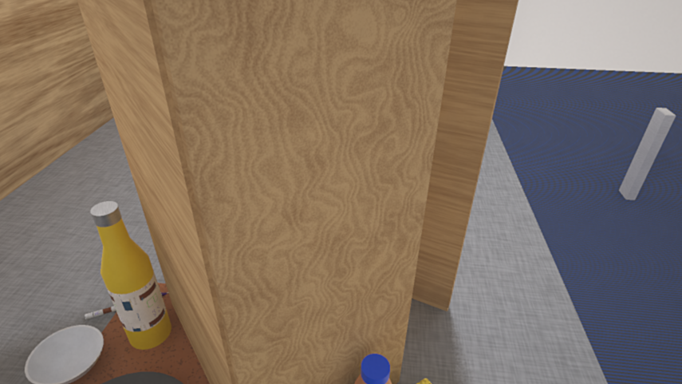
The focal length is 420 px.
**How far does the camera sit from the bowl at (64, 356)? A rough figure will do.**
591 millimeters

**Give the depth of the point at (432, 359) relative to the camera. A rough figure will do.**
601 millimeters

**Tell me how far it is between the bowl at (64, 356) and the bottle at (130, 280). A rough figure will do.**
179 millimeters

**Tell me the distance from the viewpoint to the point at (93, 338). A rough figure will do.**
602 millimeters

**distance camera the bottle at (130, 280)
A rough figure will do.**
535 millimeters

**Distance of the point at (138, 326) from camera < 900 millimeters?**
yes

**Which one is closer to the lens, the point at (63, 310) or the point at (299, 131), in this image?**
the point at (299, 131)

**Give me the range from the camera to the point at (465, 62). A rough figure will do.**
465 millimeters

